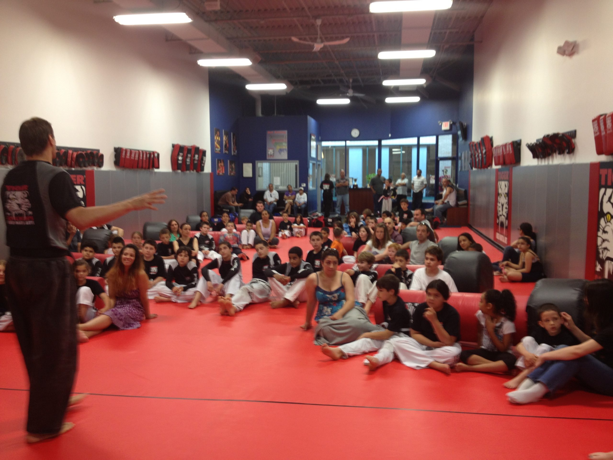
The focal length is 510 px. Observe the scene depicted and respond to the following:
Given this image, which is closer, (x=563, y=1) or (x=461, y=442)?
(x=461, y=442)

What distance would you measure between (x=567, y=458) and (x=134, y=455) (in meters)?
2.73

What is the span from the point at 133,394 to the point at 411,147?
858 inches

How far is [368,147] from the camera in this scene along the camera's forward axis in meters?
25.5

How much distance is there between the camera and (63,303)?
3.16m

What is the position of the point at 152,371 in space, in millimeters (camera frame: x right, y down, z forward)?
(-1424, 1309, 4770)

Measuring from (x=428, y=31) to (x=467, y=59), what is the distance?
244 inches

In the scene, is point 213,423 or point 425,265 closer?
point 213,423

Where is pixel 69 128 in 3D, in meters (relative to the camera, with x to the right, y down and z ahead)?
(-4.95, -2.12, 10.77)

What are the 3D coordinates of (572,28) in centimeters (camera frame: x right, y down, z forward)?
(395, -299, 764)

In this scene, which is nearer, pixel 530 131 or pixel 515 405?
pixel 515 405

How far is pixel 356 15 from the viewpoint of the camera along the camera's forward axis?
13477mm

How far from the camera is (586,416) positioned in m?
3.79

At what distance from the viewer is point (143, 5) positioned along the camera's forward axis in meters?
10.6

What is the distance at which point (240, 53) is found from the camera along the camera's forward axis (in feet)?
54.6

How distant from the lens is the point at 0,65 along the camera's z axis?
880cm

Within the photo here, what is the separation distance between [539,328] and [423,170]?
20.5 metres

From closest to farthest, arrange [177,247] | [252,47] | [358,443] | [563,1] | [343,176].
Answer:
[358,443] → [563,1] → [177,247] → [252,47] → [343,176]

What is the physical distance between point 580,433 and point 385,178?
715 inches

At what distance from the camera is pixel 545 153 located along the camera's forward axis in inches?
345

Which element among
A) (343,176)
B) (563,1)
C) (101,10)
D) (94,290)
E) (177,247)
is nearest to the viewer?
(94,290)

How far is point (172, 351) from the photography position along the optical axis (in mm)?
5324

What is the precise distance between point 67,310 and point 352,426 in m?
2.07
